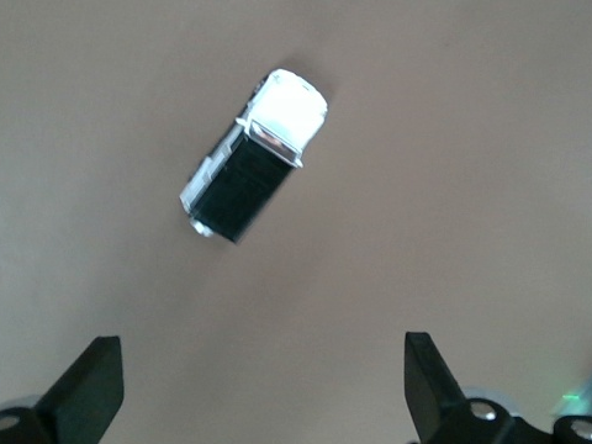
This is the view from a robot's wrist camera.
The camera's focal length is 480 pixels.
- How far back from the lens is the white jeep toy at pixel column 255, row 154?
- 337 millimeters
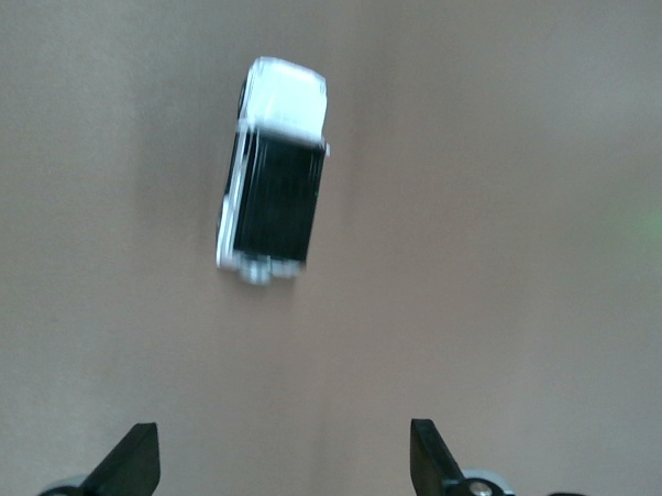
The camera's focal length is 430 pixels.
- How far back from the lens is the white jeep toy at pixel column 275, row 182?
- 234 millimeters
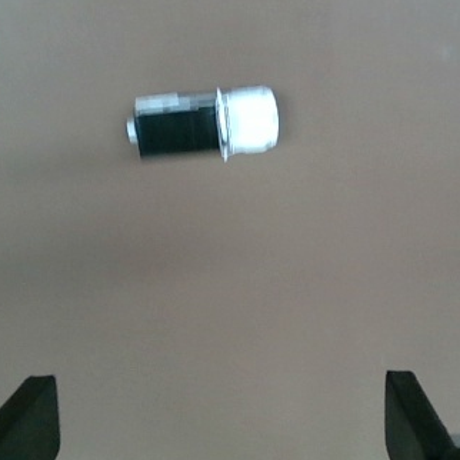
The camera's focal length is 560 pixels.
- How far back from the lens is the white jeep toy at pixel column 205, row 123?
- 488 millimeters
